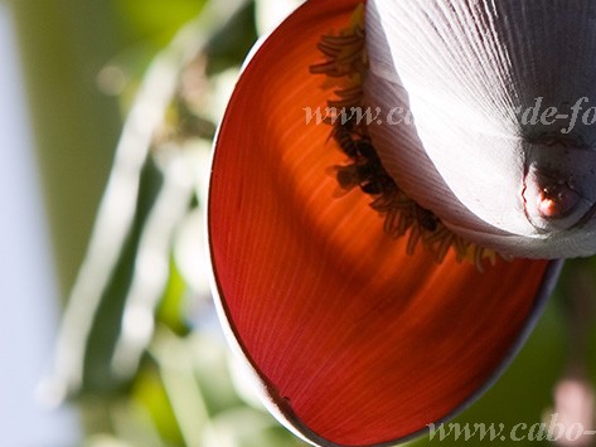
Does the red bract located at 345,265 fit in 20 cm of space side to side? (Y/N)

Y

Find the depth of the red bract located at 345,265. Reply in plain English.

About 61.5 cm from the camera.

